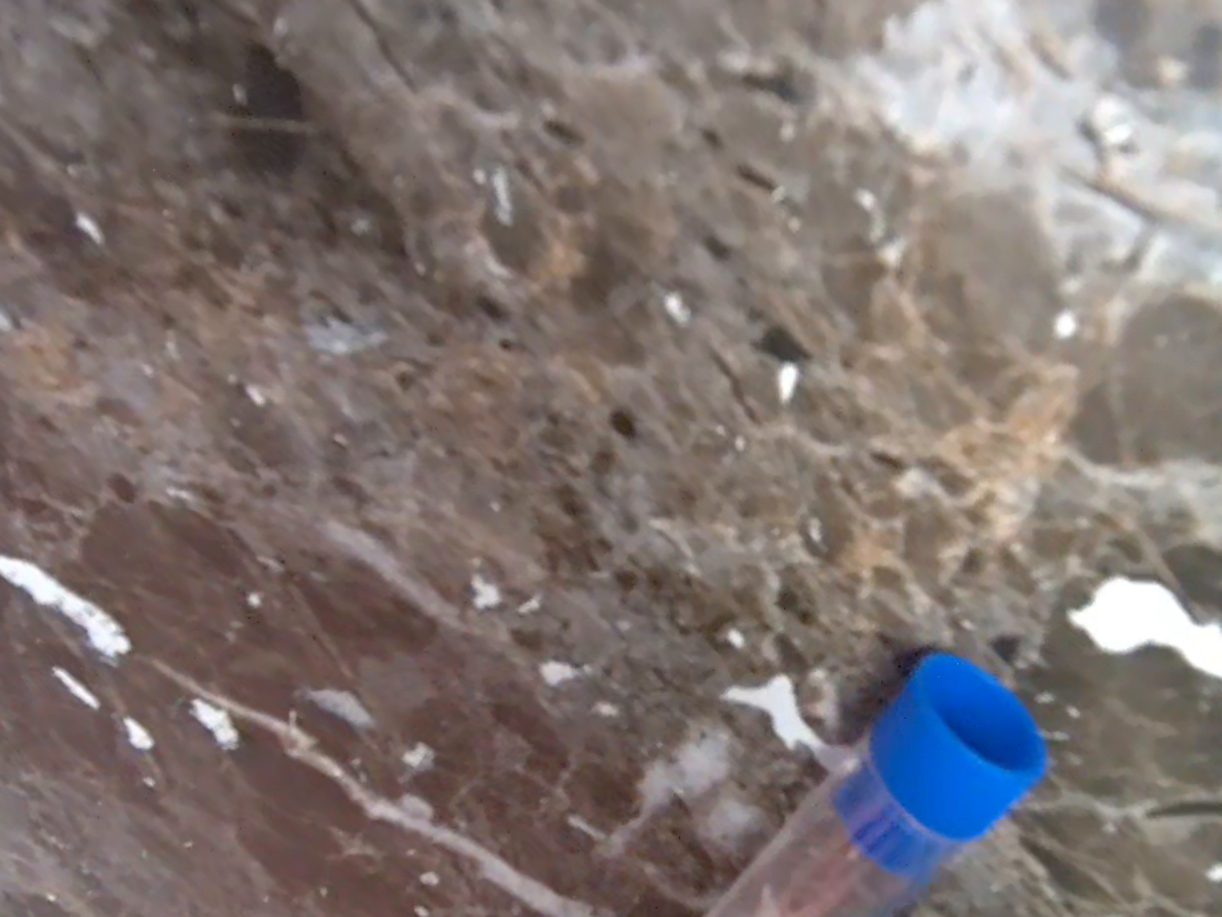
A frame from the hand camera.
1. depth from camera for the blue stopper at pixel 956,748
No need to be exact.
Close to 9 centimeters.
